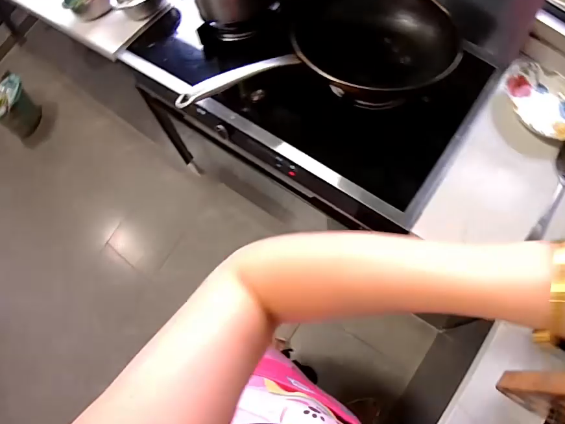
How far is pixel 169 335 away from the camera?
228 mm

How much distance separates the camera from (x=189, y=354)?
0.670 ft

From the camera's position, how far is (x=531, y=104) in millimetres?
722

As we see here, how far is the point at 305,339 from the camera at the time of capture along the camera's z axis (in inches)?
50.26

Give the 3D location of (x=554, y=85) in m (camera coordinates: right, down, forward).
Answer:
(0.596, -0.305, 0.718)

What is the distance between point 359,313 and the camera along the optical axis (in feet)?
0.77

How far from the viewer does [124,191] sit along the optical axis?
1.66m

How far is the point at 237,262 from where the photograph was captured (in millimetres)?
281

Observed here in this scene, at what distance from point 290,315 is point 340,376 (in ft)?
3.59

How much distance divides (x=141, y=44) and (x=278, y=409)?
1.02 metres

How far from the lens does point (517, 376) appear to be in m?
0.47

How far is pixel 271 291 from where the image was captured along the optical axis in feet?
0.85

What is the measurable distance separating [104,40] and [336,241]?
95.4 cm

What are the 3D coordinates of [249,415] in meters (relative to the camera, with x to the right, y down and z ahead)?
(-0.048, 0.230, 0.417)

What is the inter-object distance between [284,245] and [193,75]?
0.67 metres

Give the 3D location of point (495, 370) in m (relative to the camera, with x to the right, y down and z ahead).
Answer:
(0.343, 0.267, 0.555)
